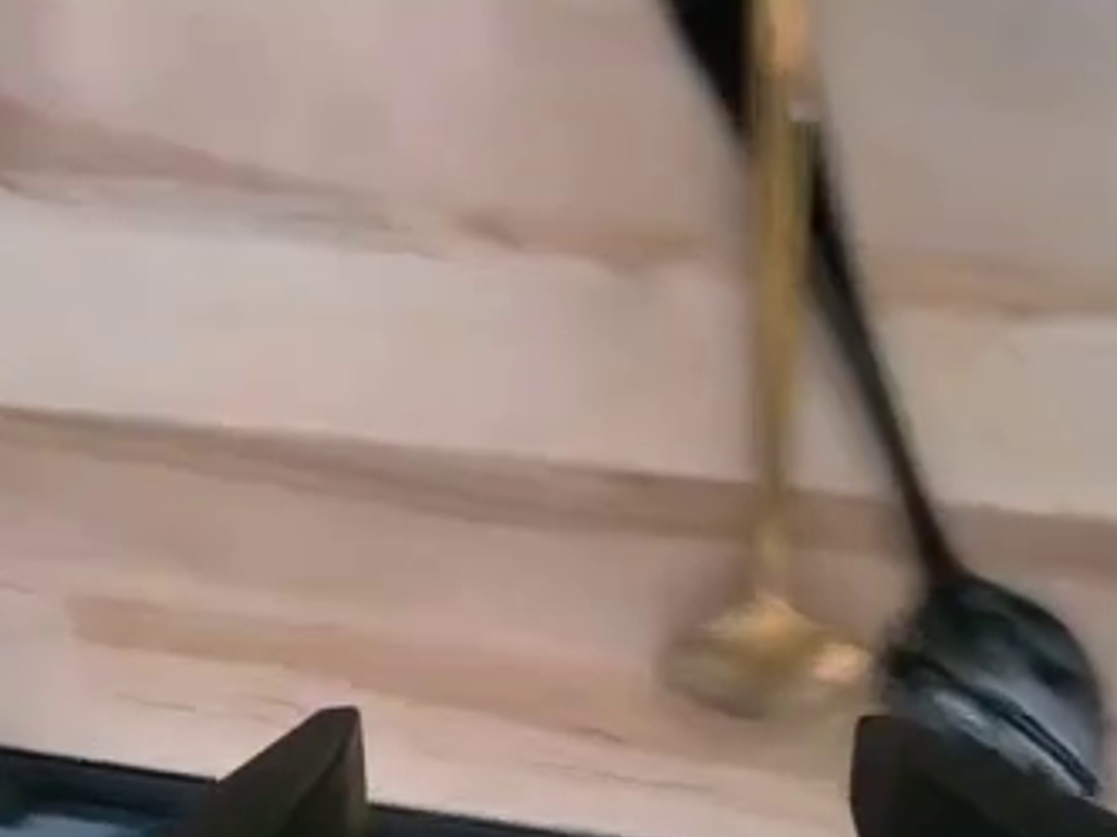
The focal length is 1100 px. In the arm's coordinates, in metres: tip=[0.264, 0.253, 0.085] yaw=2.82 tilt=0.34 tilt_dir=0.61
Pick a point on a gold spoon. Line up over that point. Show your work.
Gold spoon: at (774, 362)
Where the gripper would land: (714, 356)
Offset right in the picture: about 0.010 m
Offset up in the picture: about -0.001 m
Picture right, in the arm's axes = (cos(yaw), sin(yaw)) = (cos(2.82), sin(2.82)) = (-0.949, 0.316)
Picture up, in the arm's axes = (-sin(yaw), cos(yaw)) = (-0.316, -0.949)
Move = offset right * picture right + offset up * picture up = 0.010 * (-0.949, 0.316) + (-0.001) * (-0.316, -0.949) = (-0.009, 0.004) m
Goal = tip + move = (0.264, 0.253) + (-0.009, 0.004) = (0.255, 0.257) m
Distance to move = sqrt((-0.009)^2 + 0.004^2) = 0.010 m
Lined up to begin with (within 0.02 m)? 0.010 < 0.02, so yes
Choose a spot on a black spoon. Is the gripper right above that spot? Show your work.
Black spoon: at (970, 636)
Where the gripper would land: (714, 356)
Offset right in the picture: about 0.050 m
Offset up in the picture: about -0.046 m
Picture right, in the arm's axes = (cos(yaw), sin(yaw)) = (cos(2.82), sin(2.82)) = (-0.949, 0.316)
Picture up, in the arm's axes = (-sin(yaw), cos(yaw)) = (-0.316, -0.949)
Move = offset right * picture right + offset up * picture up = 0.050 * (-0.949, 0.316) + (-0.046) * (-0.316, -0.949) = (-0.033, 0.059) m
Goal = tip + move = (0.264, 0.253) + (-0.033, 0.059) = (0.231, 0.312) m
Distance to move = sqrt((-0.033)^2 + 0.059^2) = 0.068 m
Lined up (within 0.02 m)? 0.068 >= 0.02, so no
